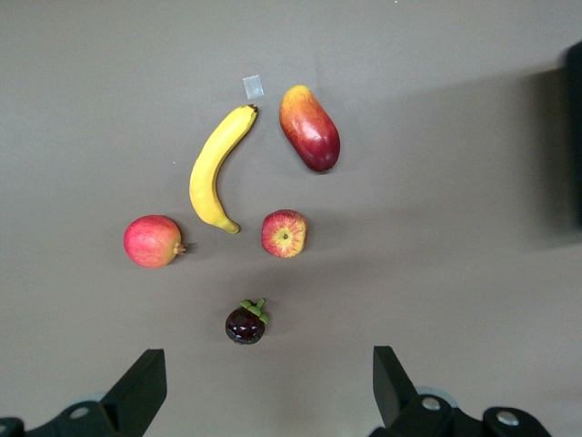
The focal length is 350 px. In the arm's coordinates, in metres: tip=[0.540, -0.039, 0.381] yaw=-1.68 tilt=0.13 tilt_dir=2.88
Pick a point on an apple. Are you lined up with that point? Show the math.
Apple: pixel (284, 233)
Where the gripper would land: (291, 213)
Error right in the image ~ -0.009 m
Error up in the image ~ -0.024 m
Image right, in the arm's axes = (cos(yaw), sin(yaw)) = (cos(-1.68), sin(-1.68)) = (-0.109, -0.994)
Image up, in the arm's axes = (-sin(yaw), cos(yaw)) = (0.994, -0.109)
Move = error right * image right + error up * image up = -0.009 * (-0.109, -0.994) + (-0.024) * (0.994, -0.109) = (-0.023, 0.012) m
Goal = tip + move = (0.540, -0.039) + (-0.023, 0.012) = (0.517, -0.027) m
Distance to move = sqrt((-0.023)**2 + 0.012**2) = 0.026 m
Lined up (within 0.02 m)? 0.026 >= 0.02, so no
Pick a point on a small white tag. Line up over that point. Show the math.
Small white tag: pixel (255, 86)
Where the gripper would land: (291, 213)
Error right in the image ~ -0.050 m
Error up in the image ~ 0.179 m
Image right, in the arm's axes = (cos(yaw), sin(yaw)) = (cos(-1.68), sin(-1.68)) = (-0.109, -0.994)
Image up, in the arm's axes = (-sin(yaw), cos(yaw)) = (0.994, -0.109)
Move = error right * image right + error up * image up = -0.050 * (-0.109, -0.994) + 0.179 * (0.994, -0.109) = (0.183, 0.030) m
Goal = tip + move = (0.540, -0.039) + (0.183, 0.030) = (0.723, -0.009) m
Distance to move = sqrt(0.183**2 + 0.030**2) = 0.185 m
Lined up already (within 0.02 m)? 0.185 >= 0.02, so no
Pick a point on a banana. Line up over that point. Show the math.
Banana: pixel (216, 169)
Where the gripper would land: (291, 213)
Error right in the image ~ -0.107 m
Error up in the image ~ 0.062 m
Image right, in the arm's axes = (cos(yaw), sin(yaw)) = (cos(-1.68), sin(-1.68)) = (-0.109, -0.994)
Image up, in the arm's axes = (-sin(yaw), cos(yaw)) = (0.994, -0.109)
Move = error right * image right + error up * image up = -0.107 * (-0.109, -0.994) + 0.062 * (0.994, -0.109) = (0.073, 0.100) m
Goal = tip + move = (0.540, -0.039) + (0.073, 0.100) = (0.613, 0.061) m
Distance to move = sqrt(0.073**2 + 0.100**2) = 0.124 m
Lined up already (within 0.02 m)? 0.124 >= 0.02, so no
